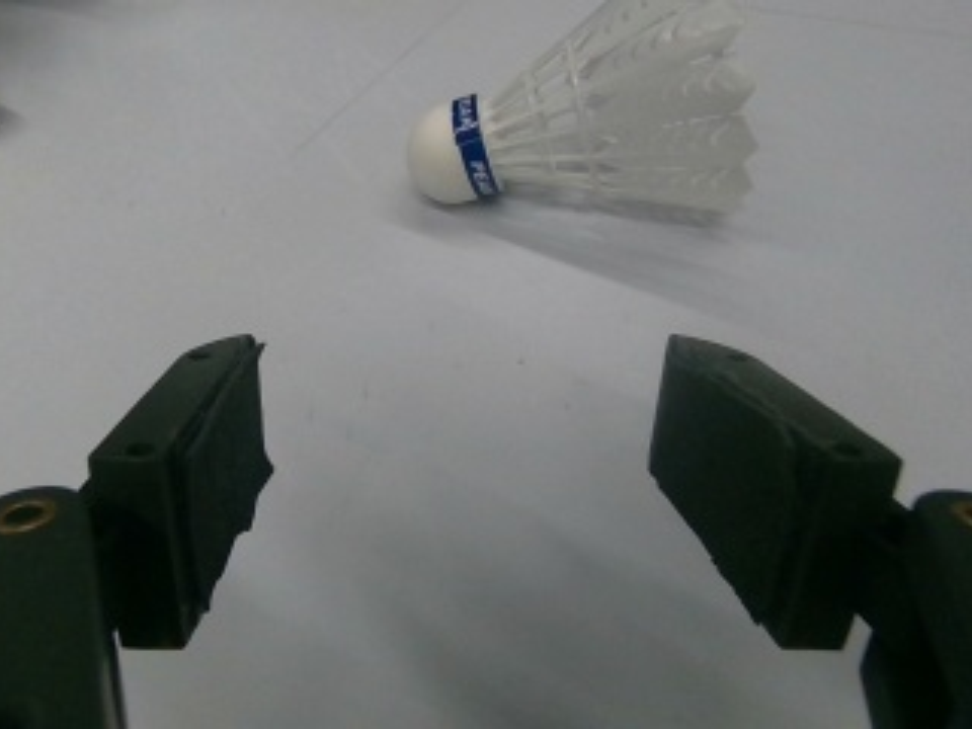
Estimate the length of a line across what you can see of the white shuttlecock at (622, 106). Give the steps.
Physical size: about 6.8 cm
Edge pixels: (444, 106), (742, 106)
Size in pixels = 742 - 444 = 298 px
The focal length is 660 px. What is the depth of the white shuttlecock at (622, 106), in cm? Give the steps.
Depth = focal length * physical size / size in pixels = 660 * 6.8 / 298 = 15.1 cm
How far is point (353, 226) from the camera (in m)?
0.182
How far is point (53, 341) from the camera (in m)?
0.169
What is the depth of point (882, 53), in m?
0.204
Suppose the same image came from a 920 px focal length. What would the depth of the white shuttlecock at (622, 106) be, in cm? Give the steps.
Depth = focal length * physical size / size in pixels = 920 * 6.8 / 298 = 21.0 cm
